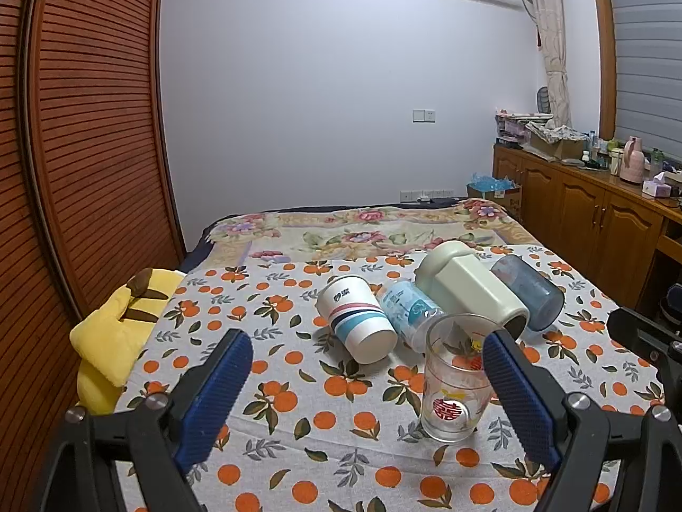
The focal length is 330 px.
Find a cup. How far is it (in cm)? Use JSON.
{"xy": [349, 307], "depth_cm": 34.0}
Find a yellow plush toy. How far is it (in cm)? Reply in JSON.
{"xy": [110, 338], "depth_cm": 42.0}
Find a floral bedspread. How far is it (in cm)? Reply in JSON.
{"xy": [358, 233], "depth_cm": 133.5}
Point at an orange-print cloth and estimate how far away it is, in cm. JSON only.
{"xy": [322, 477], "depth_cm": 21.3}
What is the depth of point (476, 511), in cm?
17.7
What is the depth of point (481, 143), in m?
2.37
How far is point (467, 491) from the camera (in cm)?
19.5
